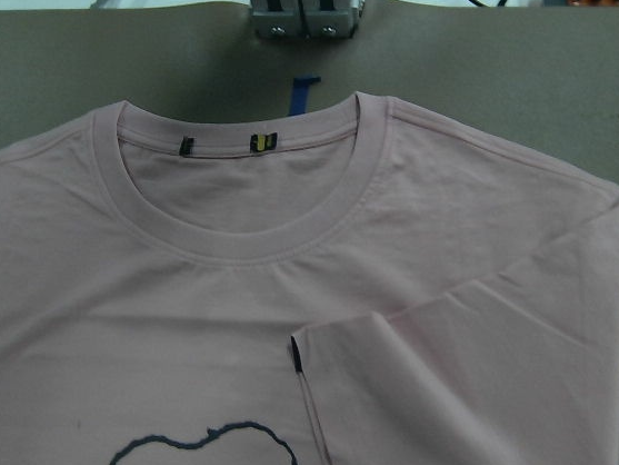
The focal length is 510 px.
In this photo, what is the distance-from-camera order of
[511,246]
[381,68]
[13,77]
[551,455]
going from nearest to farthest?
[551,455] < [511,246] < [381,68] < [13,77]

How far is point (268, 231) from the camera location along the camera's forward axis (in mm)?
300

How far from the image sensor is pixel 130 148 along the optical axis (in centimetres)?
33.3

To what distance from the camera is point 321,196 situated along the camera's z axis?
30.2 centimetres

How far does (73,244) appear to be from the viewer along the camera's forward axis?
315mm

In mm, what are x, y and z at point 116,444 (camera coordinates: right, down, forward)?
(-103, 113, 270)

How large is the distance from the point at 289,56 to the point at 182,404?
0.225 meters

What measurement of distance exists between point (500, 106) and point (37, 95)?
311 millimetres

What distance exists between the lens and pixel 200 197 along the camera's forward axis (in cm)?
31.4

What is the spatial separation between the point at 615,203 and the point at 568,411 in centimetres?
11.3

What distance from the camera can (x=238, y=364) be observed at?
0.276 meters

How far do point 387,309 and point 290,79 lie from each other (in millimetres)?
161

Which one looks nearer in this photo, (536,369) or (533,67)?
(536,369)

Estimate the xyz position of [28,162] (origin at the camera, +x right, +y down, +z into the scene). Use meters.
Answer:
(-0.189, -0.047, 0.340)

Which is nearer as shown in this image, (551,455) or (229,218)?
(551,455)

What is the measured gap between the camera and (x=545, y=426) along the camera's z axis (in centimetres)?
24.6

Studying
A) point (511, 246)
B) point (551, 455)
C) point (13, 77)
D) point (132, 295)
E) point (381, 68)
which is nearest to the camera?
point (551, 455)

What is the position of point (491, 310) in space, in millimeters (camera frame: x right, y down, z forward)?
(94, 40, 268)

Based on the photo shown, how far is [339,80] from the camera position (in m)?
0.328

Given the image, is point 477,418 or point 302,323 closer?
point 477,418

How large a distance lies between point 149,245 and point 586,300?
0.243m

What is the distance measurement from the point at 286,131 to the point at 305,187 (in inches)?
1.58

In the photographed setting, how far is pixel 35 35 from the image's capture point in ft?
1.240
